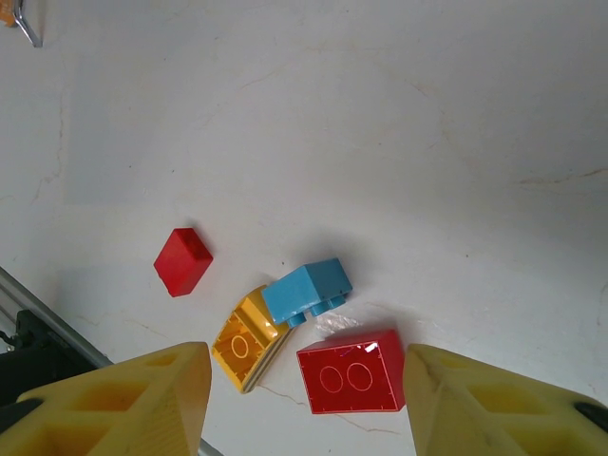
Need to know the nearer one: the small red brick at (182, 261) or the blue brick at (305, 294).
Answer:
The blue brick
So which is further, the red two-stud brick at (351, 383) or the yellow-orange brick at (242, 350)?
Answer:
The yellow-orange brick
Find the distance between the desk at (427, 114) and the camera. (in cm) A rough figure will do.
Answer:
17 cm
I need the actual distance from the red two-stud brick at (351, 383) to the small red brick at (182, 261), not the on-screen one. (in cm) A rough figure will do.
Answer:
14 cm
